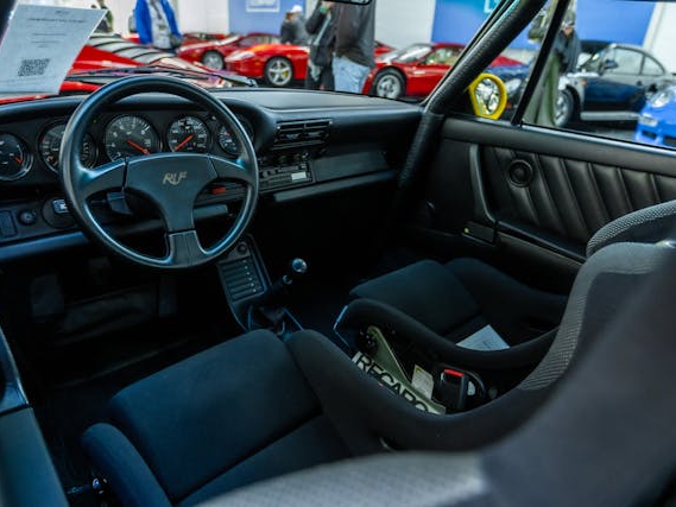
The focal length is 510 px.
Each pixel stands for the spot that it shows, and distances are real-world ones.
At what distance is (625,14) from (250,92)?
9.31 m

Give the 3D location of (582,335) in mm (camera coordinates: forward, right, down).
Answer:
(571, 271, 91)

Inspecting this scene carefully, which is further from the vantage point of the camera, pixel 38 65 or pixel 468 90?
pixel 468 90

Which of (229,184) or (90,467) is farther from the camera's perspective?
(229,184)

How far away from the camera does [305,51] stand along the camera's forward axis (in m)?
8.52

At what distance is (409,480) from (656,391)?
165mm

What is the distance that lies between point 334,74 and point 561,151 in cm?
283

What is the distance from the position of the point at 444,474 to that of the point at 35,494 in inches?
21.6

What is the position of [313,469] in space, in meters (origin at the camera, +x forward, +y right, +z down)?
(0.39, -0.02, 0.16)

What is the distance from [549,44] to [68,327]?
7.09ft

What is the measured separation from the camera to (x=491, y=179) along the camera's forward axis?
2259mm

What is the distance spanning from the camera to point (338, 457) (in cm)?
109

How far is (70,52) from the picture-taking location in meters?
1.10

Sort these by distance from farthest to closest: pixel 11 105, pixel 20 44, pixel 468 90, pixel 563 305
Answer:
pixel 468 90, pixel 563 305, pixel 11 105, pixel 20 44

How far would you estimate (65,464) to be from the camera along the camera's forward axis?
161 cm

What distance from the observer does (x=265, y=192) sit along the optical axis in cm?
209

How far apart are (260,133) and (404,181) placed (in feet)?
2.75

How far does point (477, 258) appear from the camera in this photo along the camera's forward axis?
92.4 inches

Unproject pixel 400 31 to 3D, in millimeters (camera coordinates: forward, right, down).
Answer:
(11210, 1374, -4855)

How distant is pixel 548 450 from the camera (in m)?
0.33

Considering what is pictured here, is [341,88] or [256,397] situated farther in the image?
[341,88]

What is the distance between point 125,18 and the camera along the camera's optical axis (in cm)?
925

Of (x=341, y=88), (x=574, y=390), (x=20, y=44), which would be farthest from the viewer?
(x=341, y=88)
